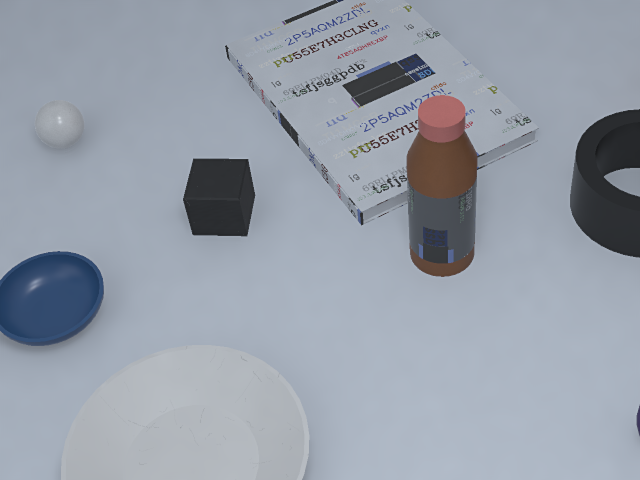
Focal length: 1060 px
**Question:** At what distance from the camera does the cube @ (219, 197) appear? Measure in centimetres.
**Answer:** 77.3 cm.

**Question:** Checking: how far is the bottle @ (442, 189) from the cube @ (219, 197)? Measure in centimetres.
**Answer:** 17.3 cm.

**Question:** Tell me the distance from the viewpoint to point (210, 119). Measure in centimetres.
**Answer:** 89.2 cm.

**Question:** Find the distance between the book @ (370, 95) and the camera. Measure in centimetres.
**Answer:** 87.2 cm.

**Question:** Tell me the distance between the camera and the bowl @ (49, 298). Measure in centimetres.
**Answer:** 77.6 cm.

